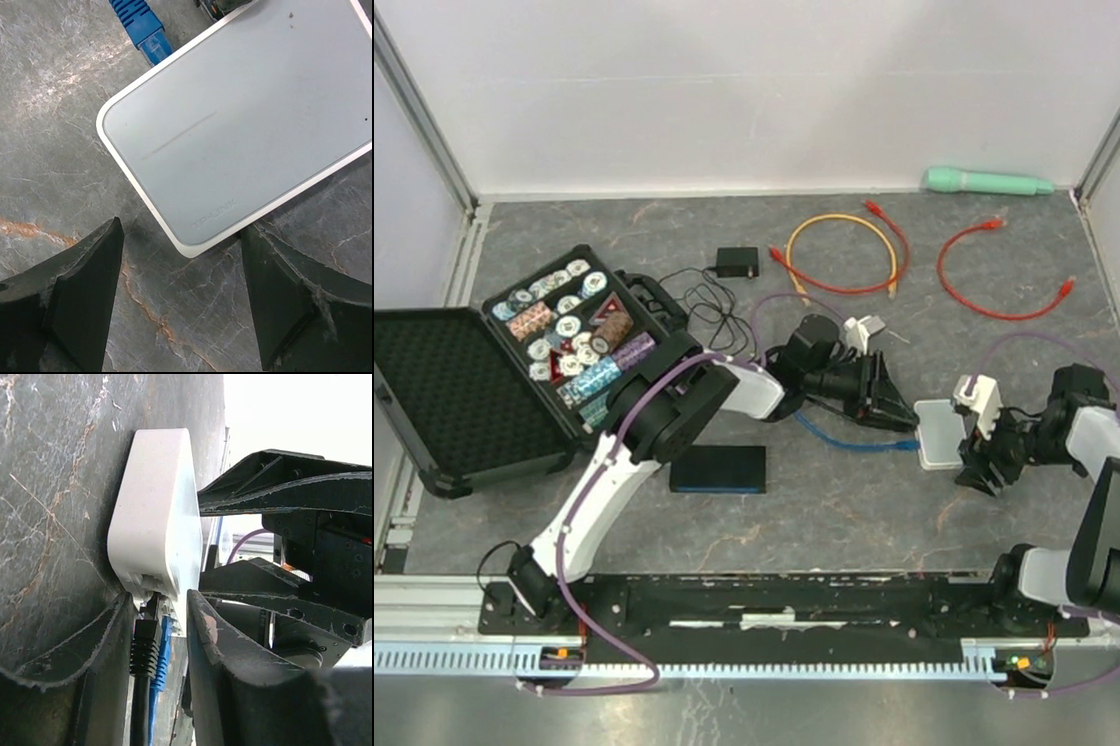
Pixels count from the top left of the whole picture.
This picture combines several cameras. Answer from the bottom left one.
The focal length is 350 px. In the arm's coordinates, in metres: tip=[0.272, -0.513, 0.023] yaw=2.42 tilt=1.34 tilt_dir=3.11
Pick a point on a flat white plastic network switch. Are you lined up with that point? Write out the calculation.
Flat white plastic network switch: pixel (153, 518)
Spot straight below the gripper: (157, 596)
Offset right in the picture ~ -0.012 m
Offset up in the picture ~ 0.035 m
Picture right, in the arm's axes = (cos(yaw), sin(yaw)) = (cos(2.42), sin(2.42)) = (-0.751, 0.661)
Picture up, in the arm's axes = (-sin(yaw), cos(yaw)) = (-0.661, -0.751)
Move = offset right * picture right + offset up * picture up = -0.012 * (-0.751, 0.661) + 0.035 * (-0.661, -0.751) = (-0.014, -0.034) m
New position = tip + move = (0.272, -0.513) + (-0.014, -0.034) = (0.258, -0.547) m
Length of the move = sqrt((-0.014)**2 + (-0.034)**2) = 0.037 m
Lined up (within 0.02 m)? 0.037 >= 0.02, so no
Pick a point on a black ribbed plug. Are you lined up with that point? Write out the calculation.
Black ribbed plug: pixel (143, 641)
Spot straight below the gripper: (157, 596)
Offset right in the picture ~ -0.014 m
Offset up in the picture ~ -0.015 m
Picture right, in the arm's axes = (cos(yaw), sin(yaw)) = (cos(2.42), sin(2.42)) = (-0.751, 0.661)
Picture up, in the arm's axes = (-sin(yaw), cos(yaw)) = (-0.661, -0.751)
Move = offset right * picture right + offset up * picture up = -0.014 * (-0.751, 0.661) + (-0.015) * (-0.661, -0.751) = (0.020, 0.002) m
New position = tip + move = (0.272, -0.513) + (0.020, 0.002) = (0.292, -0.511) m
Length of the move = sqrt(0.020**2 + 0.002**2) = 0.02010 m
Lined up (within 0.02 m)? 0.02010 >= 0.02, so no
